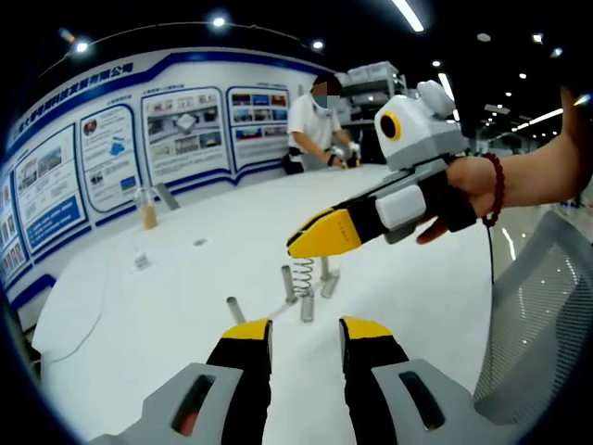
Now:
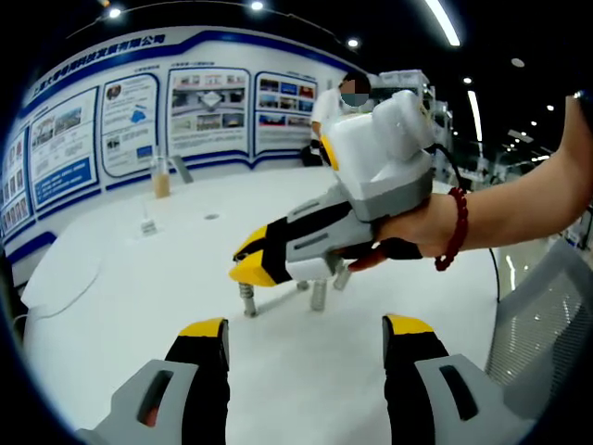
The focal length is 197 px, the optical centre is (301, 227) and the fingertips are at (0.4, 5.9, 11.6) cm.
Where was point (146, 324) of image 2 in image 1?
[155, 354]
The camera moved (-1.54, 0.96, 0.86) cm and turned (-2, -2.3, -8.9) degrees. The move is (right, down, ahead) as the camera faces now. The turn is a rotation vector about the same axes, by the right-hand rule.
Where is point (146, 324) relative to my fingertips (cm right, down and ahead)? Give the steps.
In image 1: (155, 354)
Lens distortion: too large to triangulate
Depth ≈ 16.4 cm
Right of the camera ≈ -19.1 cm
Down from the camera ≈ 12.1 cm
Offset = (right, down, depth) − fingertips = (-19.1, 12.1, 16.4) − (0.4, 5.9, 11.6) = (-19.5, 6.2, 4.8) cm
Would closing now pinch that exact spot? no
